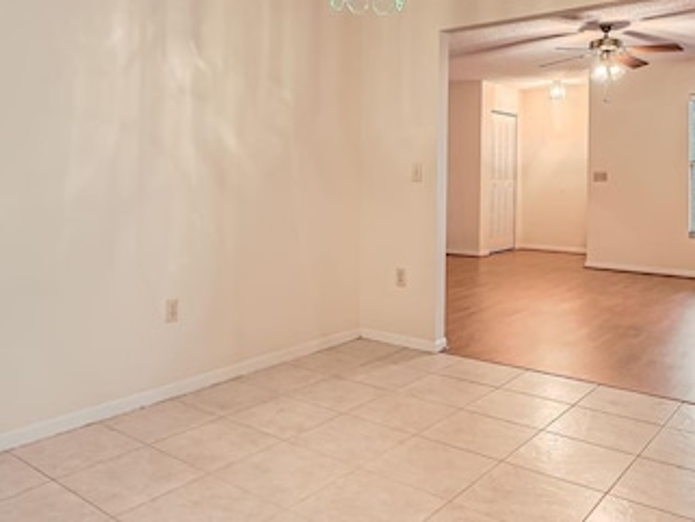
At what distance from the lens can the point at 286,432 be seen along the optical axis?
2812 millimetres

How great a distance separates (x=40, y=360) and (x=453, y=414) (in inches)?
73.7

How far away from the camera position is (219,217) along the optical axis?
11.0ft

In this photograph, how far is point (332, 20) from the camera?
3908 millimetres

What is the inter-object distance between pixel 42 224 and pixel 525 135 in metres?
7.96

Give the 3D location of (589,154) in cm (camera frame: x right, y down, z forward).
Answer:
(294, -131, 747)

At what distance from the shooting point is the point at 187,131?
3128mm

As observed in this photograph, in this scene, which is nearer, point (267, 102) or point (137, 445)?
point (137, 445)

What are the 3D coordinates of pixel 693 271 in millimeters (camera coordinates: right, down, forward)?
(3779, 93, 6848)

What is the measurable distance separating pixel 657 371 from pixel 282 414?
7.17 ft

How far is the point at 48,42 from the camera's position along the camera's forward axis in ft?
8.40

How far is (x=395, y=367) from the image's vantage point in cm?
372

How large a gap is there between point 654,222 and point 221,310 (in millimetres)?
5564

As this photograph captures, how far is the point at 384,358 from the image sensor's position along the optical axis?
389cm

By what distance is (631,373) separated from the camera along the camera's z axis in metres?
3.61

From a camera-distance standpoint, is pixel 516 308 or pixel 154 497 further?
pixel 516 308

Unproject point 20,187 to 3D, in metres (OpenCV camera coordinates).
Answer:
(-1.36, -0.31, 2.55)

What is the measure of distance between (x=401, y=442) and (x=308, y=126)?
6.56 feet

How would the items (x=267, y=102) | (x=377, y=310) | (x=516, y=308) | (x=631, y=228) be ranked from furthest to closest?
(x=631, y=228) → (x=516, y=308) → (x=377, y=310) → (x=267, y=102)

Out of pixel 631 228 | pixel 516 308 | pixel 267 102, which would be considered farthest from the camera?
pixel 631 228

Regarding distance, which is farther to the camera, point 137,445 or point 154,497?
point 137,445

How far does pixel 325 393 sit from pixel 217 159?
1362mm

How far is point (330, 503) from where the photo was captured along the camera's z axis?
87.4 inches
